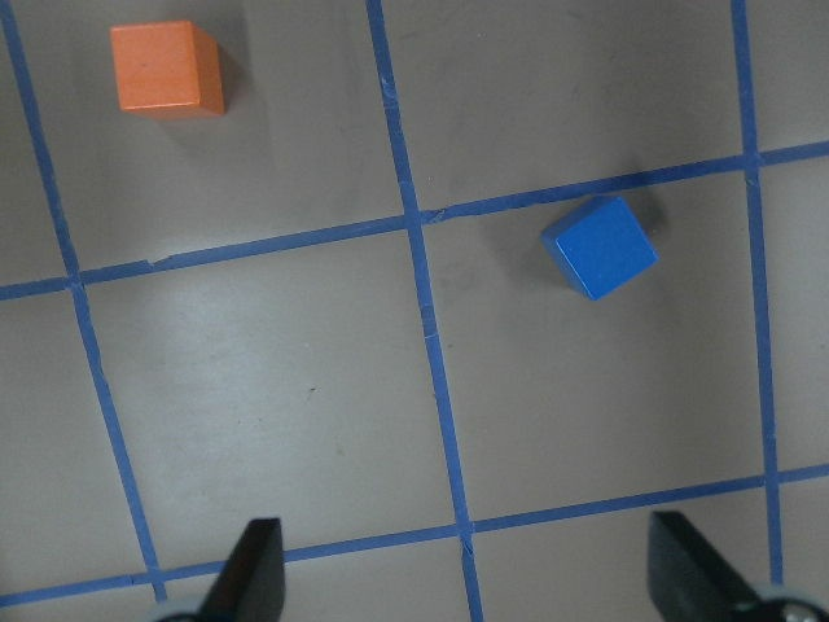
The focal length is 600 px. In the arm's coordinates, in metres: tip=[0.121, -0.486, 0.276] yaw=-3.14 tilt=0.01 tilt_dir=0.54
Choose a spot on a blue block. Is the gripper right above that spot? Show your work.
Blue block: at (600, 246)
Spot straight below the gripper: (436, 346)
Offset right in the picture ≈ 0.102 m
Offset up in the picture ≈ 0.071 m
Picture right, in the arm's axes = (cos(yaw), sin(yaw)) = (cos(-3.14), sin(-3.14)) = (-1.000, -0.002)
Picture up, in the arm's axes = (-sin(yaw), cos(yaw)) = (0.002, -1.000)
Move = offset right × picture right + offset up × picture up = 0.102 × (-1.000, -0.002) + 0.071 × (0.002, -1.000) = (-0.102, -0.071) m
Goal = tip + move = (0.121, -0.486) + (-0.102, -0.071) = (0.019, -0.557) m
Length of the move = √((-0.102)² + (-0.071)²) = 0.124 m
Lined up (within 0.02 m)? 0.124 ≥ 0.02, so no
